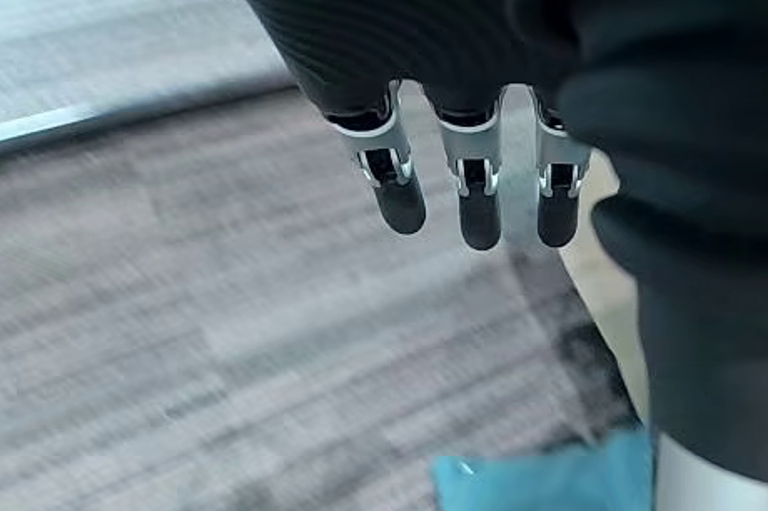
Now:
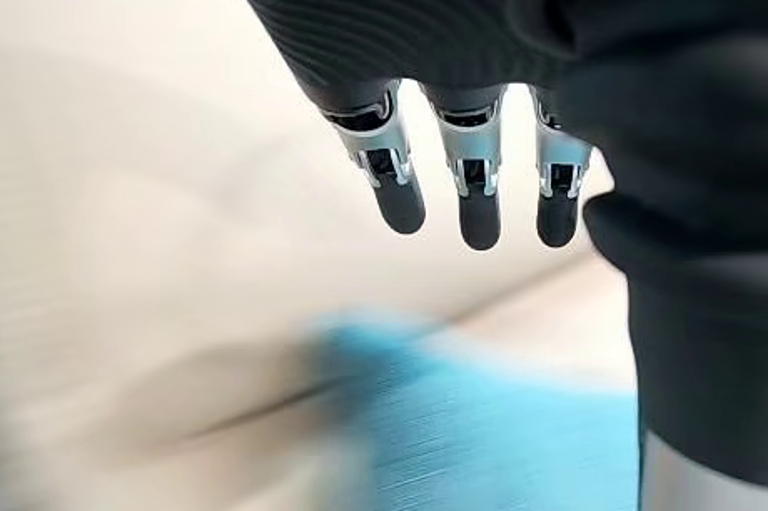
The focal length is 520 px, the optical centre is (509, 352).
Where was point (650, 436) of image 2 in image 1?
on the gripper
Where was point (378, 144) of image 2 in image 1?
on the gripper
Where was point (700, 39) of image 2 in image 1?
on the gripper
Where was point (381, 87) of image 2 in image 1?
on the gripper
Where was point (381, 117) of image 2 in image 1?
on the gripper
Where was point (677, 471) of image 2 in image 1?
on the gripper
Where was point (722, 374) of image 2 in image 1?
on the gripper
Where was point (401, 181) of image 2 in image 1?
on the gripper
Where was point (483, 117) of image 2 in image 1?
on the gripper
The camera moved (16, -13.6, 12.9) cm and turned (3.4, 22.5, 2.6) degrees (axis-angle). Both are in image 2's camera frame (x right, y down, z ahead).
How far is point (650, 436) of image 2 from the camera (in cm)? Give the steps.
Same point in image 1: it moves with the camera, so can't triangulate
Depth ≈ 7.3 cm
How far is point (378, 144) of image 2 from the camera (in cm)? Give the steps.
Same point in image 1: it moves with the camera, so can't triangulate
Depth ≈ 14.4 cm
